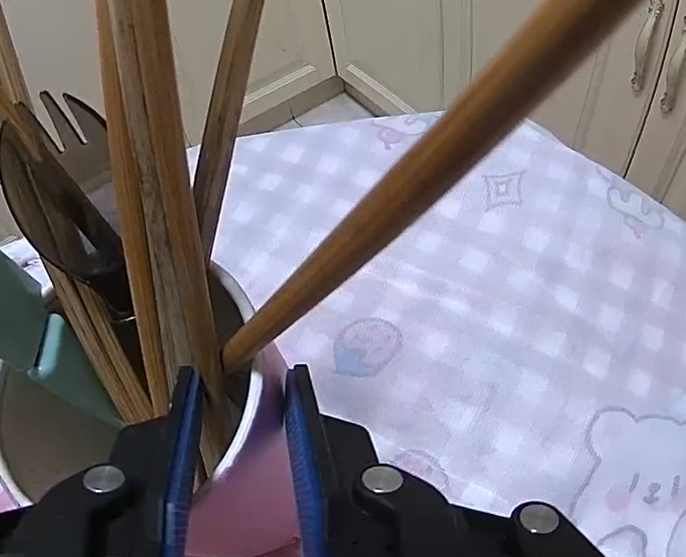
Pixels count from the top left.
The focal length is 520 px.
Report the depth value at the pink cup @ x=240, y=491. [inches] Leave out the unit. 4.5
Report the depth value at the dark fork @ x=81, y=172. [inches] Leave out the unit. 4.5
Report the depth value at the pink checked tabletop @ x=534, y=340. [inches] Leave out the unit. 8.7
